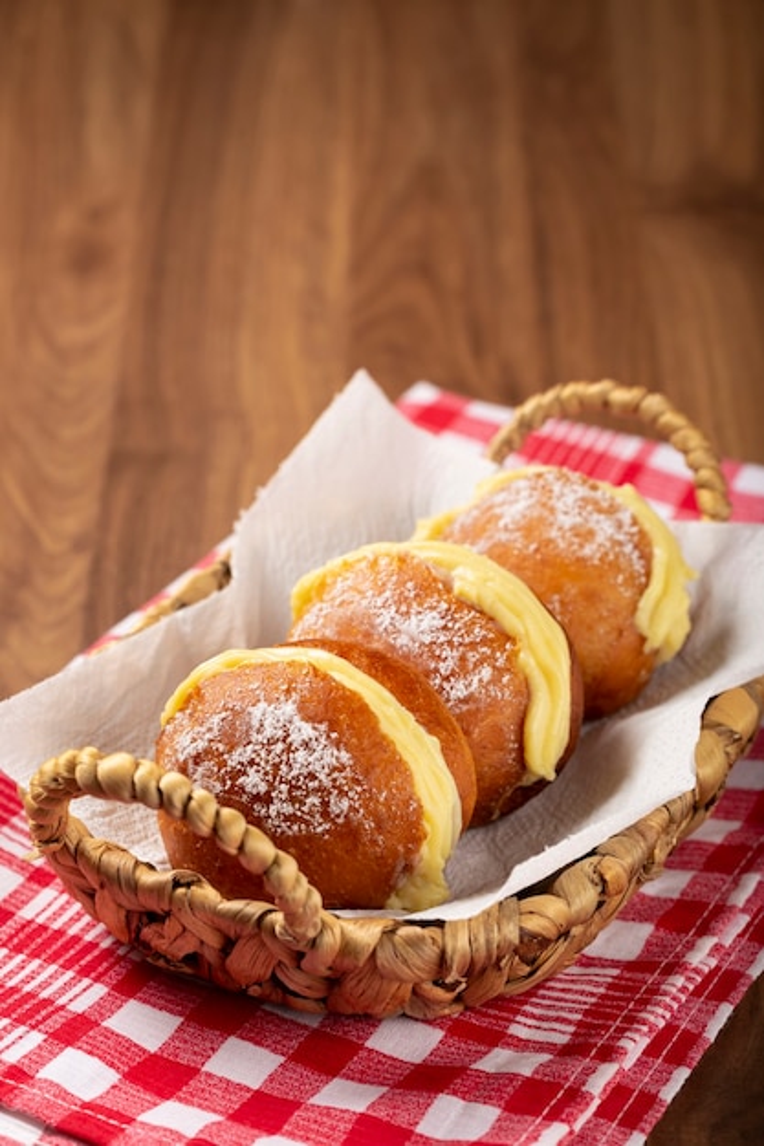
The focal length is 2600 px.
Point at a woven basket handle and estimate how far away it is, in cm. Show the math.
Location: (178, 806)
Opposite edges: (43, 766), (317, 894)
Span in pixels = √((317 - 43)² + (894 - 766)²) = 302 px
Actual span ≈ 8.1 cm
Depth = focal length · actual span / span in pixels = 2600 · 8.1 / 302 = 69.7 cm
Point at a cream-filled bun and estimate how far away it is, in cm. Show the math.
Location: (321, 773)
Opposite edges: (167, 703), (460, 832)
Span in pixels = √((460 - 167)² + (832 - 703)²) = 320 px
Actual span ≈ 9.3 cm
Depth = focal length · actual span / span in pixels = 2600 · 9.3 / 320 = 75.6 cm
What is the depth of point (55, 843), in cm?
74.4
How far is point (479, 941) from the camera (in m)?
0.73
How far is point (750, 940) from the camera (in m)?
0.83
